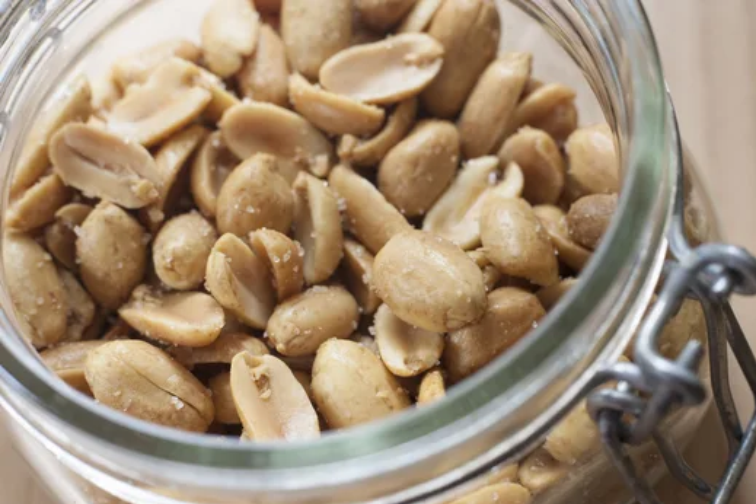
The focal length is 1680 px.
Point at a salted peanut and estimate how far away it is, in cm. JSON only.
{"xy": [147, 385], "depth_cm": 20.2}
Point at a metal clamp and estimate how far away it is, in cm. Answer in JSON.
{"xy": [685, 383], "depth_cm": 17.3}
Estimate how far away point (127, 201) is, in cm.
21.9
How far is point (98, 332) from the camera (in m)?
0.221
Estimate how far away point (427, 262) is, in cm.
20.0
